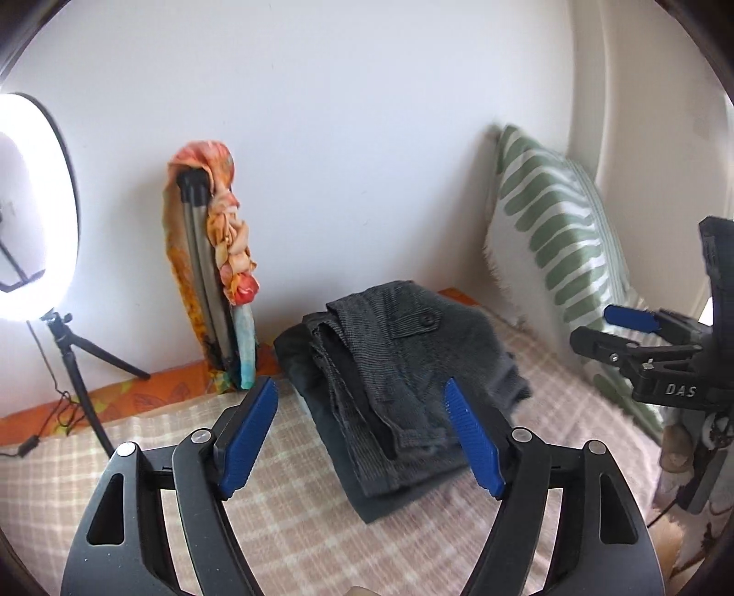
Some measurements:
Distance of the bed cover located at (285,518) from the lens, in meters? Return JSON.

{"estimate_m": 0.226}

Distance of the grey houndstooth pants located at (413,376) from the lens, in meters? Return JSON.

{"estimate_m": 0.302}

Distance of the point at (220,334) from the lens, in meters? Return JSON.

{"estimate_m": 0.315}

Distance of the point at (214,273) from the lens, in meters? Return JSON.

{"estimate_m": 0.274}

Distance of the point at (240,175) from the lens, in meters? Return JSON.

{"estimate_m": 0.310}

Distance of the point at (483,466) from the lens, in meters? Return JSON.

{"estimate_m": 0.067}

